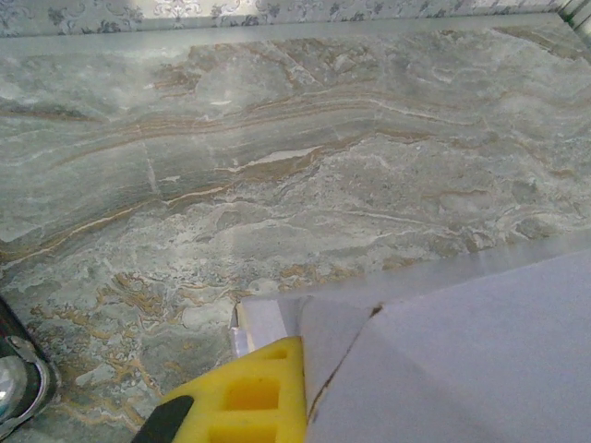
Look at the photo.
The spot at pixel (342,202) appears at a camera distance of 0.252 m.
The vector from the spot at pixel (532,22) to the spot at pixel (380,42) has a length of 0.246 m.
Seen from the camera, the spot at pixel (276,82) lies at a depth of 0.281 m.
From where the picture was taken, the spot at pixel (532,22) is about 0.439 m away.
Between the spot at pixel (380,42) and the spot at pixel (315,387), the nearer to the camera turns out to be the spot at pixel (315,387).
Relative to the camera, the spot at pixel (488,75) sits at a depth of 0.364 m.
